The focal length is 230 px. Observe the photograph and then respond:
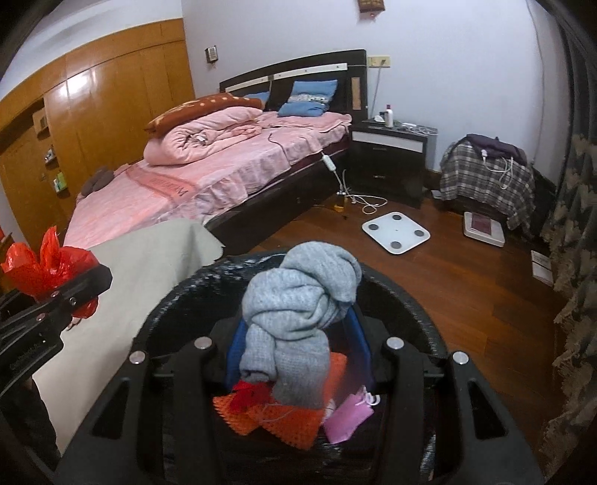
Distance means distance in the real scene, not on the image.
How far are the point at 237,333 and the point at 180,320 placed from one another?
21.5 cm

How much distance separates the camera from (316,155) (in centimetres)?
130.8

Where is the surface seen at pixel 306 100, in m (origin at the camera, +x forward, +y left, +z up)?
(1.447, -0.056, 1.063)

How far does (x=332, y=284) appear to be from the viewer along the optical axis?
8.9 centimetres

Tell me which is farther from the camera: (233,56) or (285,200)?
(233,56)

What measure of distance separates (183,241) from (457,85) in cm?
166.4

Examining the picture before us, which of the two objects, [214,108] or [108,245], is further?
[214,108]

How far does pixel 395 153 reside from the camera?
1.164 metres

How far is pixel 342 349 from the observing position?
0.895ft

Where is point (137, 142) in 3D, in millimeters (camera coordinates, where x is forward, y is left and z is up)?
(2386, 2286, 1438)

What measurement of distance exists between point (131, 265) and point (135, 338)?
0.770ft

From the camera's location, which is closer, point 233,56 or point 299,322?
point 299,322

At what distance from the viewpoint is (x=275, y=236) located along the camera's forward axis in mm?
1232

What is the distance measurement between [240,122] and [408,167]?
1041mm

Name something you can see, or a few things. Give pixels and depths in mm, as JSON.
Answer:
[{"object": "knotted grey knit cloth", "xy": [299, 310], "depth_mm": 86}, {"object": "black bin", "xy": [418, 310], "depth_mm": 217}, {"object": "pink mask", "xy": [347, 414], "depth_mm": 220}]

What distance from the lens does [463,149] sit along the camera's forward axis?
93.9cm

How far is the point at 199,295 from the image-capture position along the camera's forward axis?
0.875ft

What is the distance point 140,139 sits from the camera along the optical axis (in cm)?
240.2
